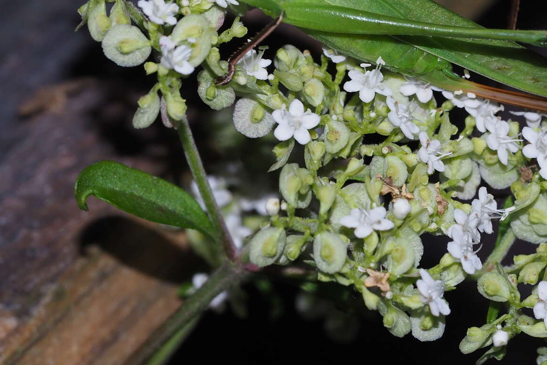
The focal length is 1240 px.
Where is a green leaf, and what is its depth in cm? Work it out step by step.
Position in the image: (140, 196)
Edge pixels: (79, 174), (211, 223)
Size in the image = √((211 − 79)² + (223 − 174)²) = 141 px
Physical size ≈ 1.1 cm
Distance from the camera = focal length × physical size ÷ size in the image = 1240 × 1.1 ÷ 141 = 9.7 cm
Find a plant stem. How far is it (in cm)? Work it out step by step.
Position in the image: (205, 187)
Edge pixels: (180, 121), (233, 259)
Size in the image = √((233 − 180)² + (259 − 121)²) = 148 px
Physical size ≈ 1.3 cm
Distance from the camera = focal length × physical size ÷ size in the image = 1240 × 1.3 ÷ 148 = 10.9 cm
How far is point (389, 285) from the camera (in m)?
0.098
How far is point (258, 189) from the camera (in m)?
0.118
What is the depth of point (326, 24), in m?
0.123
